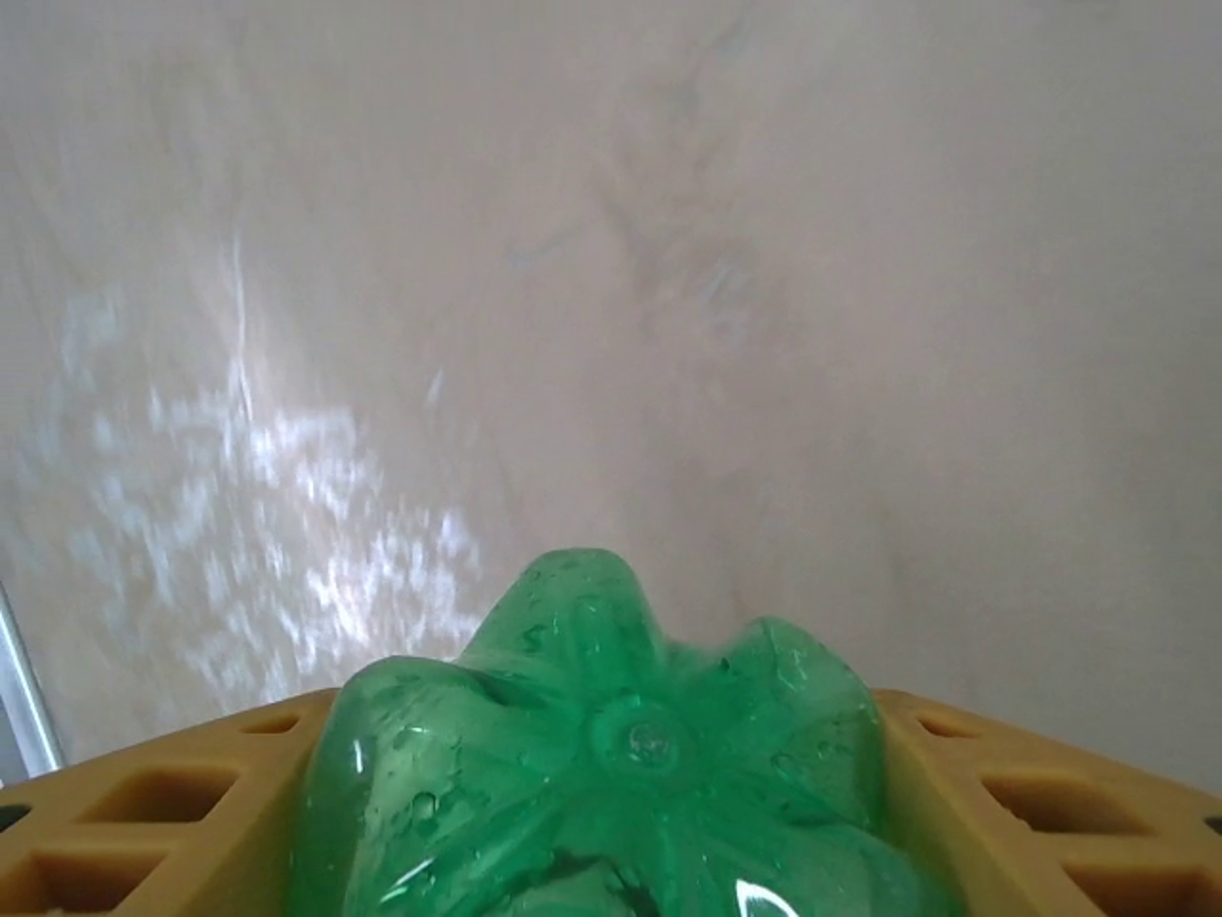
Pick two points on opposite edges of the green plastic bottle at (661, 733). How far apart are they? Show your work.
Physical span ≈ 5.7 cm
Edges: (323, 733), (879, 733)
Span in pixels = 879 - 323 = 556 px
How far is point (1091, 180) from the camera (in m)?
0.211
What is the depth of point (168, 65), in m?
0.230
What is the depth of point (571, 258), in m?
0.217
